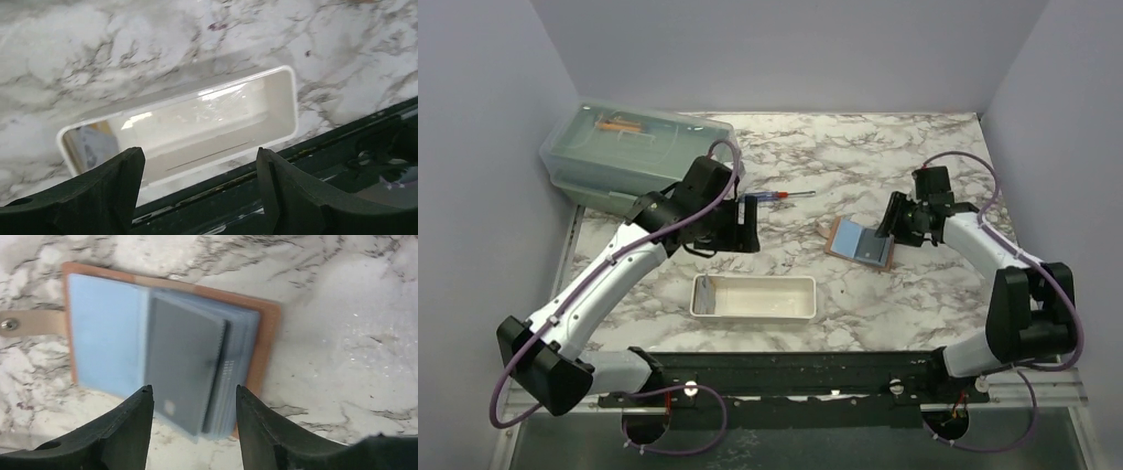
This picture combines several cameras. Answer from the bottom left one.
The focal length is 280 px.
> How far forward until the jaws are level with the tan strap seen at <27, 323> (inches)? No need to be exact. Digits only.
4
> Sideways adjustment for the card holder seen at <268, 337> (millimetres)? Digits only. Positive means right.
47
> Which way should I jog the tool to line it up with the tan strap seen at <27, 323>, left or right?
left
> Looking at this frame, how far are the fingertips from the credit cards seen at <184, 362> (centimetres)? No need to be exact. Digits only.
3
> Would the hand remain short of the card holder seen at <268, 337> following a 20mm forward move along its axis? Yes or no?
yes
